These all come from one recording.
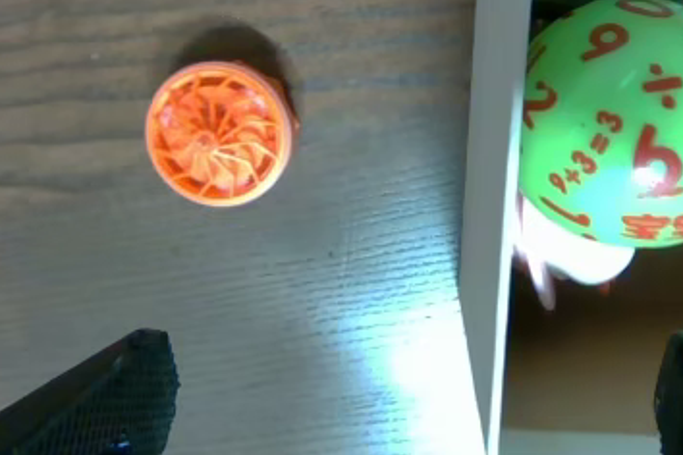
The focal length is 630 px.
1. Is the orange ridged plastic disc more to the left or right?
left
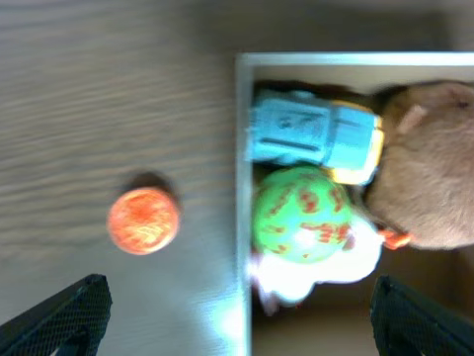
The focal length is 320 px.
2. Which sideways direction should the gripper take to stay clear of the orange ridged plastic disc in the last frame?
right
